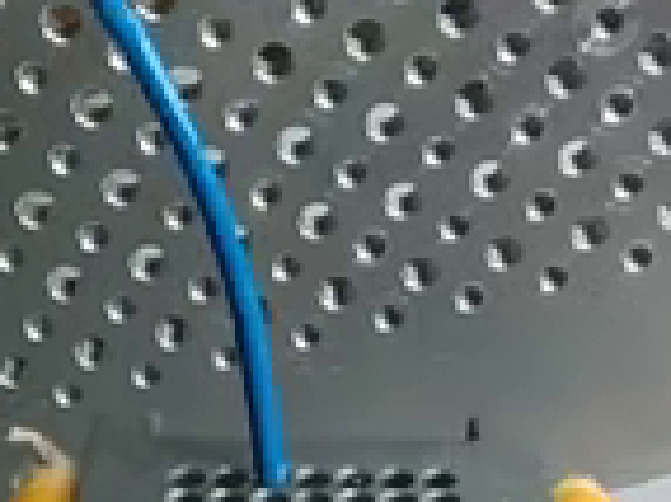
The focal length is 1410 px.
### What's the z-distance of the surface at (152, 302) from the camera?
12.8 inches

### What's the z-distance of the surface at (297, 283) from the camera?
12.8 inches

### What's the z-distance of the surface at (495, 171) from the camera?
12.6 inches

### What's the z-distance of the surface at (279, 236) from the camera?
12.5 inches

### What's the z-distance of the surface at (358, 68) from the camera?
11.8 inches

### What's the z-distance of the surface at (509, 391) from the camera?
13.6 inches

